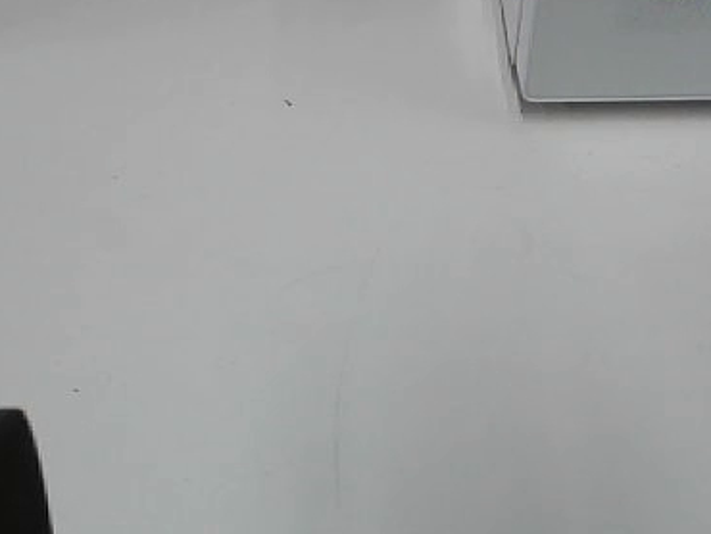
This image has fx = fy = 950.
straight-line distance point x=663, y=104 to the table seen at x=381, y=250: 7.7 inches
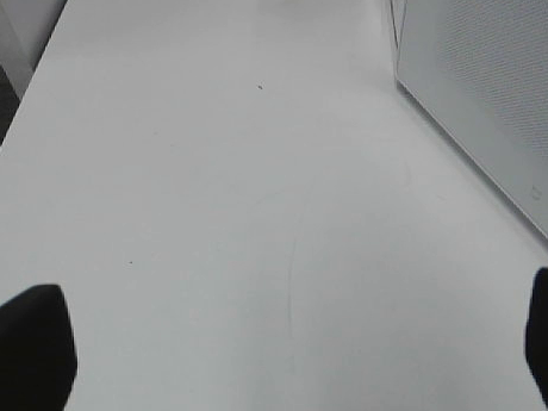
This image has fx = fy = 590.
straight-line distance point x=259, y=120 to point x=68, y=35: 9.3 inches
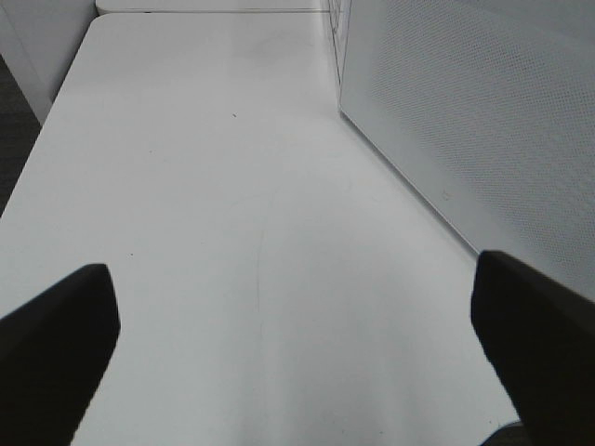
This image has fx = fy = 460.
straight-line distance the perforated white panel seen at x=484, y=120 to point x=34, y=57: 19.3 inches
